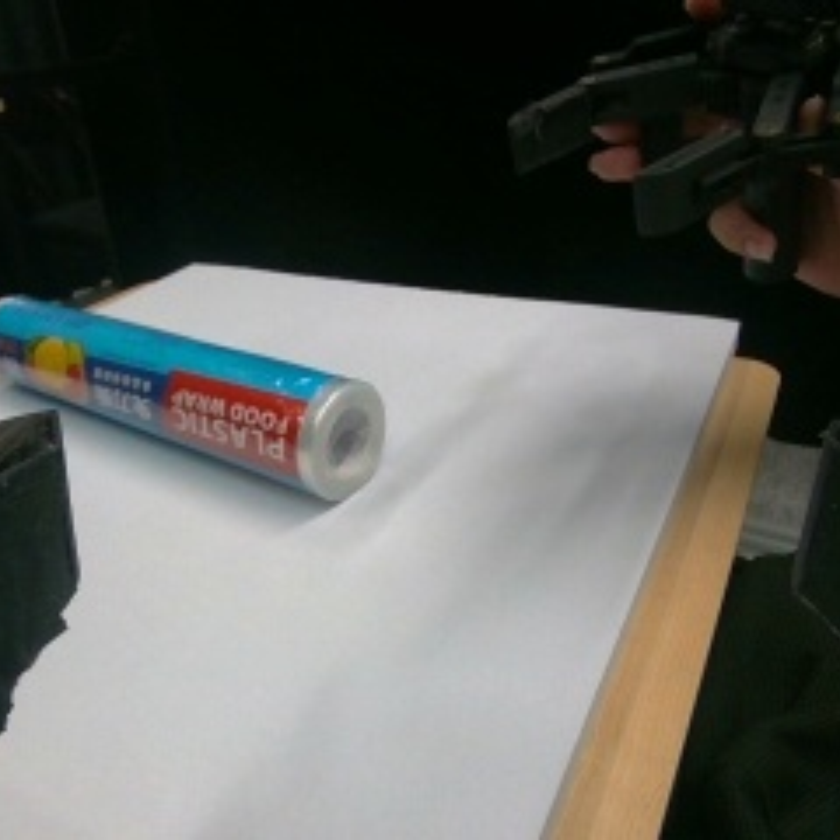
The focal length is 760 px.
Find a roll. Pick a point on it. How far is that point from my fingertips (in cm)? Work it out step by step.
Where the fingertips would meet: pixel (429, 470), depth ≈ 11.4 cm
Roll: pixel (162, 397), depth ≈ 41.4 cm
Forward = object depth − fingertip depth = 41.4 − 11.4 = 30.0 cm
Right of the fingertips ≈ -11.9 cm
Down from the fingertips ≈ -2.0 cm
Total distance = √(forward² + right² + down²) = √(30.0² + (-11.9)² + (-2.0)²) = 32.3 cm
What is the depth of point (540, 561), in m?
0.333
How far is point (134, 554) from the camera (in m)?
0.357
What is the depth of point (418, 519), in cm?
36.5
